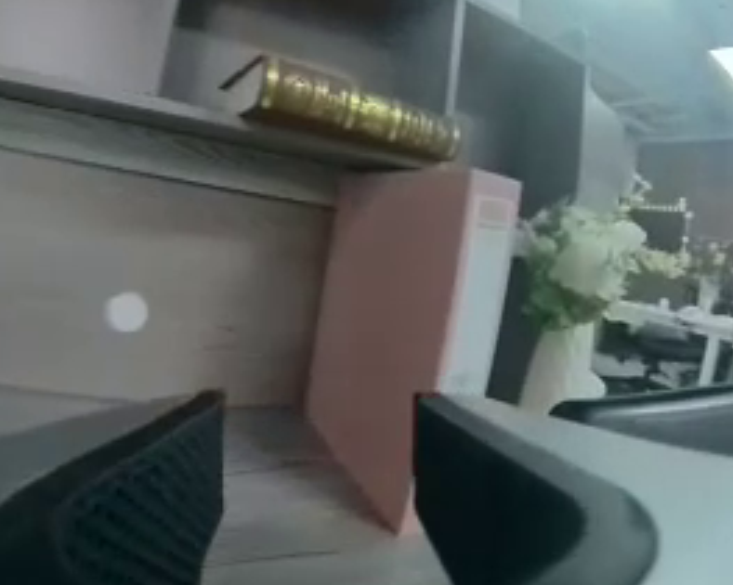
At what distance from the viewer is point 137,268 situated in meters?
0.439

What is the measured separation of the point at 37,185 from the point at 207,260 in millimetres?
212

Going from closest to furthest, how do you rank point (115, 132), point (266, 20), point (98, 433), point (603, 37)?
point (98, 433) → point (115, 132) → point (266, 20) → point (603, 37)

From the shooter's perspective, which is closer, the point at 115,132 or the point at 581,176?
the point at 115,132

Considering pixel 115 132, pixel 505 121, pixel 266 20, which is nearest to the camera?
pixel 115 132

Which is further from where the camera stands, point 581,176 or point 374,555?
point 581,176

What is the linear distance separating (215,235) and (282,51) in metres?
0.245

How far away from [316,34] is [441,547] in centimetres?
54.2

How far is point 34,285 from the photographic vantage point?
0.388 meters

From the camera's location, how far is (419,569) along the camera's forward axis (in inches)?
12.99

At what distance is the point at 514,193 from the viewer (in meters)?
0.335

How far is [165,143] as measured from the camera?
15.98 inches

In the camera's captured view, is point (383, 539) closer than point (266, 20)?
Yes

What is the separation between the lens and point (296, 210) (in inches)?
20.00

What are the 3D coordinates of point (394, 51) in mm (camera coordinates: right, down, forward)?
(46, -330, 519)

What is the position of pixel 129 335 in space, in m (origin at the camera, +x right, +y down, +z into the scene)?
(-0.274, 0.060, 0.454)

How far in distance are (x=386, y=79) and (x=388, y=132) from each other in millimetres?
215

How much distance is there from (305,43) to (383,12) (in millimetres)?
113

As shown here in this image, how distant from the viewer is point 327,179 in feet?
1.669

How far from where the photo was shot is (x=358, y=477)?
0.434m

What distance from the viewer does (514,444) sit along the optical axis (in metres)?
0.074

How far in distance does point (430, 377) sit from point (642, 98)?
4.523 m

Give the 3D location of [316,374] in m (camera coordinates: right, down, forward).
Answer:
(-0.063, 0.107, 0.549)
